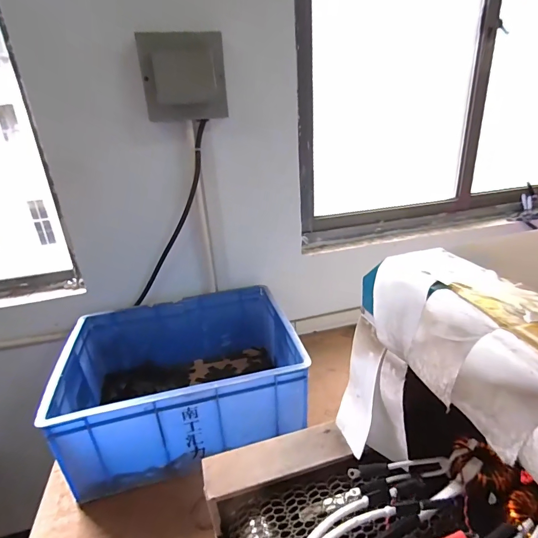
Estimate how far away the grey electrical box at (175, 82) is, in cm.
81.8
